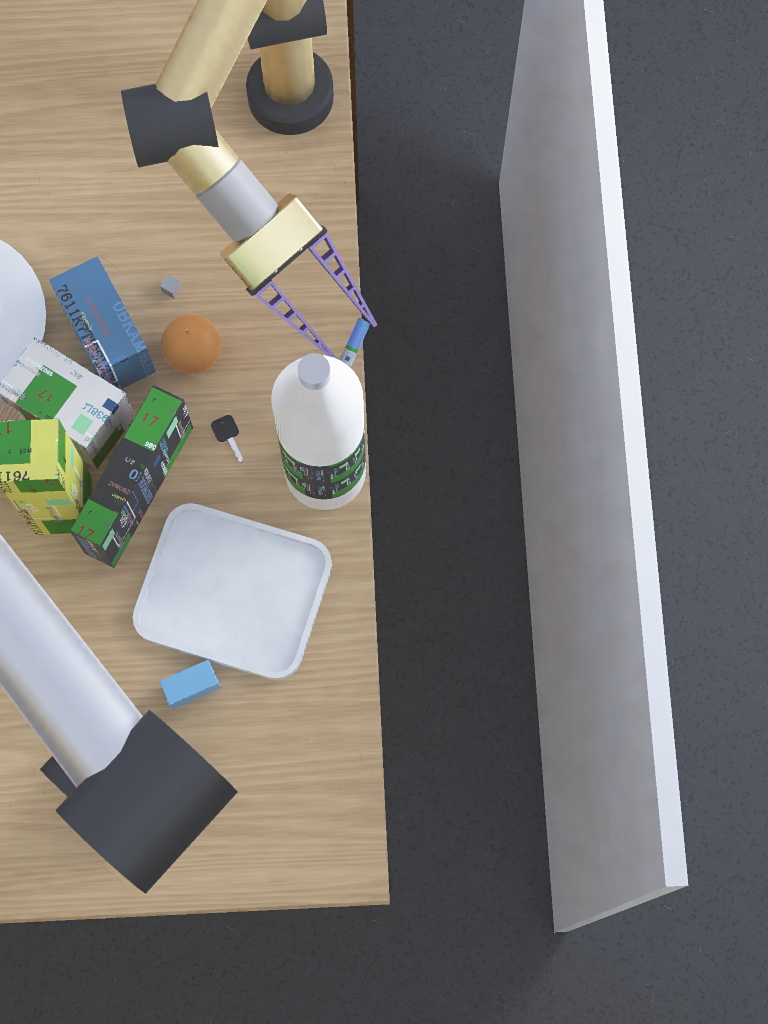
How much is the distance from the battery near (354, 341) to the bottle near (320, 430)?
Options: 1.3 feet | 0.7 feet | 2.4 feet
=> 0.7 feet
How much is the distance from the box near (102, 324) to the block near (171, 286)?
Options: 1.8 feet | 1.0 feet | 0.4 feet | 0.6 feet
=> 0.4 feet
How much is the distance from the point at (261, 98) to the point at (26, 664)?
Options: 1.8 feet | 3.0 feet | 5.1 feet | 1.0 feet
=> 3.0 feet
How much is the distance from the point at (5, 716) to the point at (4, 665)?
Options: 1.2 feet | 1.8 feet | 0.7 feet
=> 1.8 feet
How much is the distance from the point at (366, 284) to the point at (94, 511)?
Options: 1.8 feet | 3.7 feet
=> 3.7 feet
